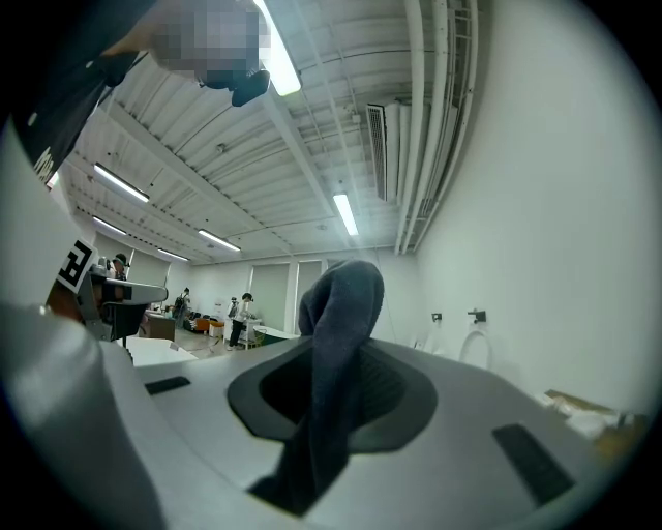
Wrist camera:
the spot at pixel (x=396, y=233) z-depth - 3.33 m
the spot at pixel (x=444, y=235) depth from viewpoint - 1.84 m
less depth (the spot at pixel (x=428, y=324) vs the spot at pixel (x=244, y=273)) - The spot at pixel (x=428, y=324)
